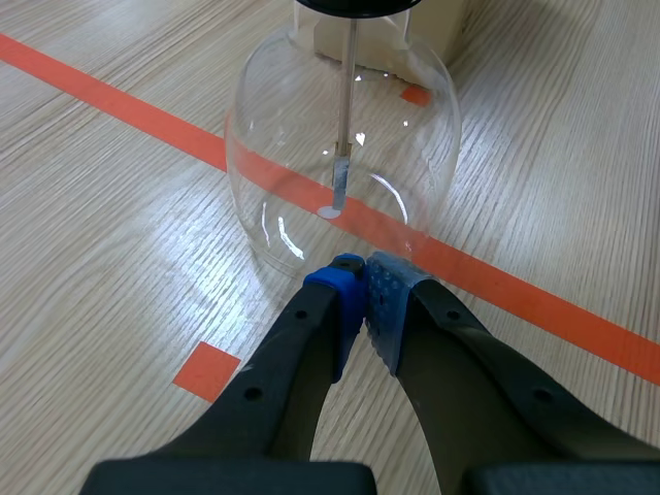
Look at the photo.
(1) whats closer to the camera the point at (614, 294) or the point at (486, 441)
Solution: The point at (486, 441).
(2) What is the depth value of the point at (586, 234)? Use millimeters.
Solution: 214 millimetres.
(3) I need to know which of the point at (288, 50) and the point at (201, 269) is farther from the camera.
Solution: The point at (288, 50).
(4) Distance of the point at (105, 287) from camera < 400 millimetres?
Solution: Yes.
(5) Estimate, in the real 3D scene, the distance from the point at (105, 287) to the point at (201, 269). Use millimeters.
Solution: 42 millimetres.
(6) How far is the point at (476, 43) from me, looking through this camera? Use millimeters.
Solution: 297 millimetres.
